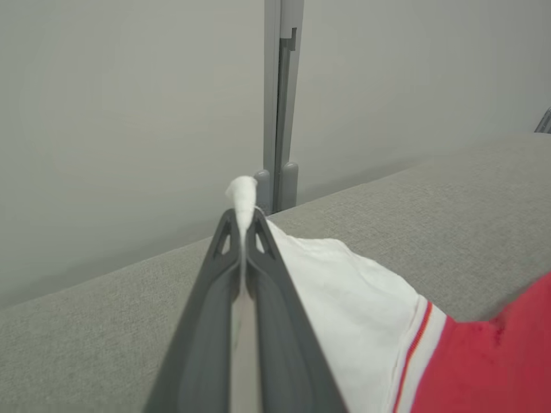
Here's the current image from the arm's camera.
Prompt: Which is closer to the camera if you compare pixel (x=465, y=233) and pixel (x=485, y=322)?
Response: Pixel (x=485, y=322).

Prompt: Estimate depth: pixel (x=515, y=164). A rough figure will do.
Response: 425mm.

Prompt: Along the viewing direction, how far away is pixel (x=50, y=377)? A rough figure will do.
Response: 185mm.

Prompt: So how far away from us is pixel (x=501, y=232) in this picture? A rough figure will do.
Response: 301mm.

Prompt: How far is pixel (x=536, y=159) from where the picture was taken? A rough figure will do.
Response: 439mm.

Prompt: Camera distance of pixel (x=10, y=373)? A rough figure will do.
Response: 185mm.

